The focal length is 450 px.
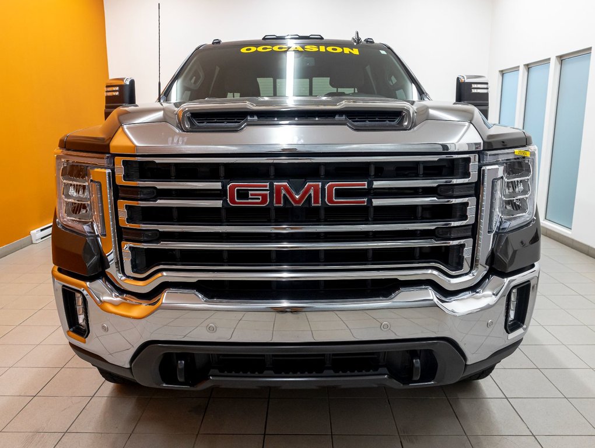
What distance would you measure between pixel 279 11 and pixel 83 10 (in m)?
3.00

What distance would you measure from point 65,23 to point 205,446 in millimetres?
6329

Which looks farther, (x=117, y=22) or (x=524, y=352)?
(x=117, y=22)

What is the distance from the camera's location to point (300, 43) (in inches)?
117

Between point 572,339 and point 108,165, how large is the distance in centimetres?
291

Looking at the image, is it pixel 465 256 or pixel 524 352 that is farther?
pixel 524 352

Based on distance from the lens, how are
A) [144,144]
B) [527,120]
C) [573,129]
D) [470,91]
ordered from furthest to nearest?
1. [527,120]
2. [573,129]
3. [470,91]
4. [144,144]

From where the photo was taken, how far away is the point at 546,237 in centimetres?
574

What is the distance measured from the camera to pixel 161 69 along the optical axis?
7.56 meters

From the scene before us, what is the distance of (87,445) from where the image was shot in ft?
6.26

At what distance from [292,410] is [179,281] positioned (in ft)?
3.11

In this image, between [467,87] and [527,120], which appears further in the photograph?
[527,120]

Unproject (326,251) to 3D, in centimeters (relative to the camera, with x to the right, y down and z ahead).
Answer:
(10, 10, 161)

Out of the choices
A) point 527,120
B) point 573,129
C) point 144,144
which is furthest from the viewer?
point 527,120

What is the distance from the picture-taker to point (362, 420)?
2045 mm

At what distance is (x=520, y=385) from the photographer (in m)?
2.35

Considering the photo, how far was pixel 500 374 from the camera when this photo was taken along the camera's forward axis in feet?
8.05

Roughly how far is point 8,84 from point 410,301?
17.3ft

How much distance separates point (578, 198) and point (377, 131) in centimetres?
457

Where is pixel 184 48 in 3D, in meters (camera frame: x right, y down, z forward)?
(-1.89, -2.93, 7.55)

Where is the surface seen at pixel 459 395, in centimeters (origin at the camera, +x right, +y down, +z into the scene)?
(81, 85, 225)

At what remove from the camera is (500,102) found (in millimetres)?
7410

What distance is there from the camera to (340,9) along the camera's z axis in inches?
293
